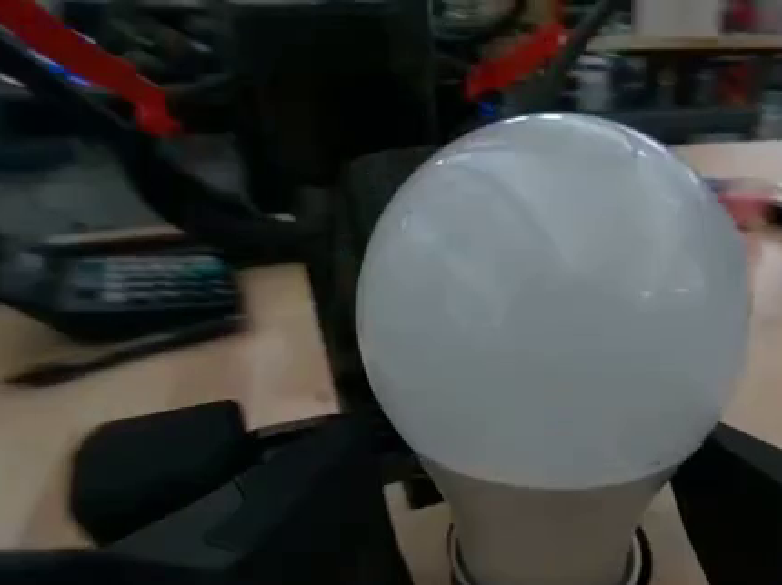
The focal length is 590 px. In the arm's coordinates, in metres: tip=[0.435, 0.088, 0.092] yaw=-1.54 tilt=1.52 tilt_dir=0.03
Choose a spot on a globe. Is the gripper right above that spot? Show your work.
Globe: at (550, 298)
Where the gripper would land: below the picture
Error right in the picture ≈ 0.002 m
Error up in the picture ≈ -0.026 m, ignoring height (the point only appears above the landing spot because of the viewpoint)
Picture right, in the arm's axes = (cos(yaw), sin(yaw)) = (cos(-1.54), sin(-1.54)) = (0.031, -1.000)
Picture up, in the arm's axes = (-sin(yaw), cos(yaw)) = (1.000, 0.031)
Move = error right × picture right + error up × picture up = 0.002 × (0.031, -1.000) + (-0.026) × (1.000, 0.031) = (-0.026, -0.003) m
Target = tip + move = (0.435, 0.088) + (-0.026, -0.003) = (0.409, 0.085) m
Distance to move = √((-0.026)² + (-0.003)²) = 0.026 m
Lined up (within 0.02 m)? 0.026 ≥ 0.02, so no
